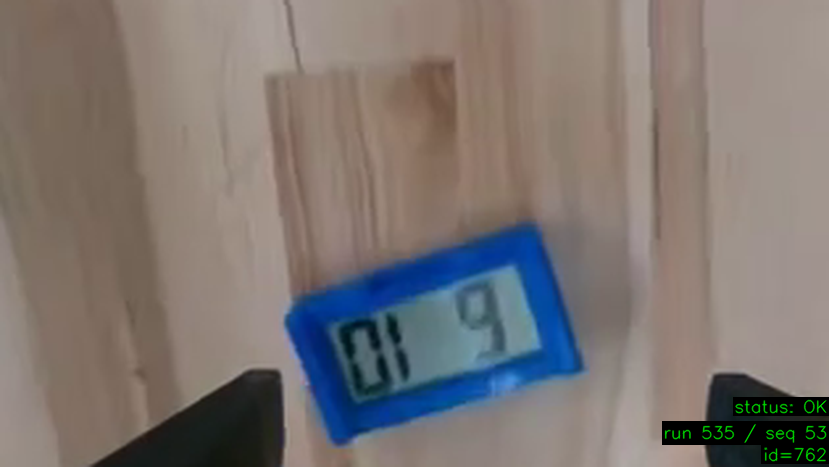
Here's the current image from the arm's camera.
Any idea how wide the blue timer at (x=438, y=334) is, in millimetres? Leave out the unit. 37
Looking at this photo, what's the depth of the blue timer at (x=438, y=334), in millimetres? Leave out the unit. 203
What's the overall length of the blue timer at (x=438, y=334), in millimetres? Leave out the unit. 63
